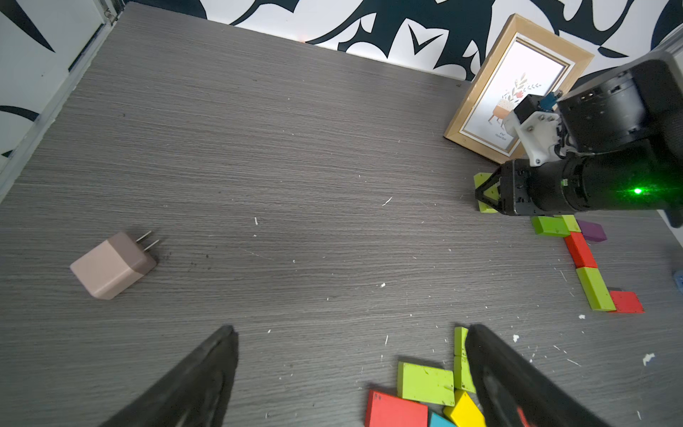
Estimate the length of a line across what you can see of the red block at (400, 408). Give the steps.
Physical span ≈ 6.2 cm
Edge pixels: (367, 408), (427, 408)
Apparent span = 427 - 367 = 60 px
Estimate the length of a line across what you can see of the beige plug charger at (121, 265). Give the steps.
Physical span ≈ 4.5 cm
Edge pixels: (105, 241), (134, 282)
Apparent span = sqrt((134 - 105)^2 + (282 - 241)^2) = 50 px
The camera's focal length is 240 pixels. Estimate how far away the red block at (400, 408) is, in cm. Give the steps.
Depth = focal length * physical span / apparent span = 240 * 6.2 / 60 = 24.8 cm
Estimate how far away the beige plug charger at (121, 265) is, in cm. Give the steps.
Depth = focal length * physical span / apparent span = 240 * 4.5 / 50 = 21.6 cm
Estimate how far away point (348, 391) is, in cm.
24.1
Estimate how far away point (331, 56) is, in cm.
49.0
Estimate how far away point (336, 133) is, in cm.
39.4
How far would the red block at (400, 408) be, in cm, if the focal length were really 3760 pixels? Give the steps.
Depth = focal length * physical span / apparent span = 3760 * 6.2 / 60 = 388.5 cm
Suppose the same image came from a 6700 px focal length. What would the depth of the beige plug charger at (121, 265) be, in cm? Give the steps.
Depth = focal length * physical span / apparent span = 6700 * 4.5 / 50 = 603.0 cm
